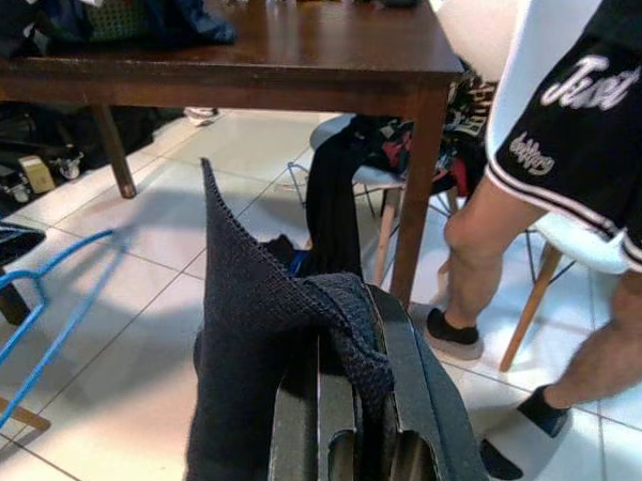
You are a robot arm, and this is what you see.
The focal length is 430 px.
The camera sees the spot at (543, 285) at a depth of 102.7 centimetres.
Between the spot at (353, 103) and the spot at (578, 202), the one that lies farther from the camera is the spot at (353, 103).
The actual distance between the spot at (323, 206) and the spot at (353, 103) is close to 50.9 centimetres.
